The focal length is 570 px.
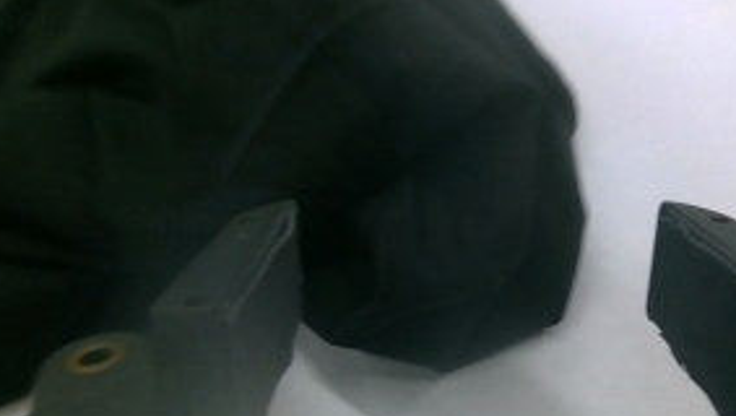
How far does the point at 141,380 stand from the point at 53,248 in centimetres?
7.3

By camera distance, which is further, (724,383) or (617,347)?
(617,347)

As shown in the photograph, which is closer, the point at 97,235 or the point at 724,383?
the point at 724,383

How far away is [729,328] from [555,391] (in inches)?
2.33

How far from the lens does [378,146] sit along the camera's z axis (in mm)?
119

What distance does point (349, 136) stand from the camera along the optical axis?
0.119 m

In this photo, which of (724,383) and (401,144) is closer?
(724,383)

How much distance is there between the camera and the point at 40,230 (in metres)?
0.121

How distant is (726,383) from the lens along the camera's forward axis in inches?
2.91

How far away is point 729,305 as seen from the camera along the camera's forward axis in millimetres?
72

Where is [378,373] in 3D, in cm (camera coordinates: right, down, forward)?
(0.3, 3.8, 13.1)

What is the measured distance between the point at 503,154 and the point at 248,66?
0.197ft

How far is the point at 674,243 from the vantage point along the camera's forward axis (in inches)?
3.35

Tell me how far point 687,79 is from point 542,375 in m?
0.149

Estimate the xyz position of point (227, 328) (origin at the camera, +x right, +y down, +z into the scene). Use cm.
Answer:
(-1.6, 1.4, 6.6)

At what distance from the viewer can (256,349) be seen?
0.247 feet

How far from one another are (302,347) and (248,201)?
34 mm

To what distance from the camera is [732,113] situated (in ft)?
0.640

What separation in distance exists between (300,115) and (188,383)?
6.9 centimetres

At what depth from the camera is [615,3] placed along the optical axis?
25.3 cm

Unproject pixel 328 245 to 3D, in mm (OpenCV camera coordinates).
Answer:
(-8, 8, 122)
